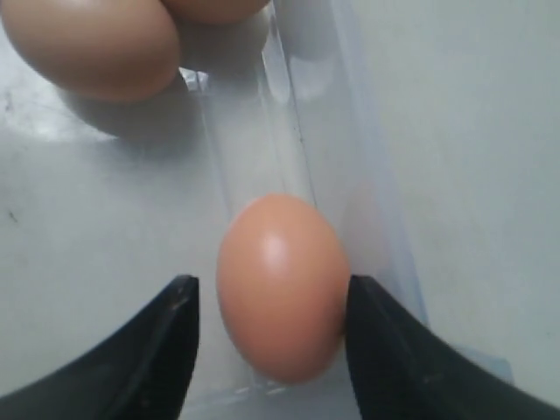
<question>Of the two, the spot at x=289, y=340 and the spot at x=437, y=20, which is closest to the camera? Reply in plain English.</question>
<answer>Out of the spot at x=289, y=340 and the spot at x=437, y=20, closest to the camera is the spot at x=289, y=340.</answer>
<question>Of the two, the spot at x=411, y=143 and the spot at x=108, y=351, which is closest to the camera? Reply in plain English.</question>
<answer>Out of the spot at x=411, y=143 and the spot at x=108, y=351, closest to the camera is the spot at x=108, y=351.</answer>
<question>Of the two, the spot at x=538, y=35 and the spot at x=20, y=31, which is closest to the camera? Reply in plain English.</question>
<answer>Out of the spot at x=538, y=35 and the spot at x=20, y=31, closest to the camera is the spot at x=20, y=31.</answer>
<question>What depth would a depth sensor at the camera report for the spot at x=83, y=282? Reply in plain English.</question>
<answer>The spot at x=83, y=282 has a depth from the camera of 0.153m.</answer>
